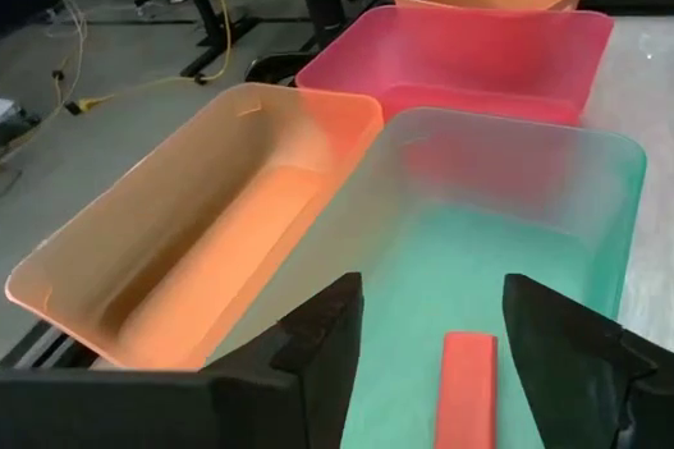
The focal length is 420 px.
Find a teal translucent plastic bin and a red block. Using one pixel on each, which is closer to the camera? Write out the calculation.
Teal translucent plastic bin: at (484, 197), depth ≈ 25.6 cm
Red block: at (466, 408), depth ≈ 17.2 cm
Comparison: 17.2 < 25.6
Answer: red block
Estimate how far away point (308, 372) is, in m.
0.064
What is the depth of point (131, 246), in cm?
24.4
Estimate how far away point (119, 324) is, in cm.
24.3
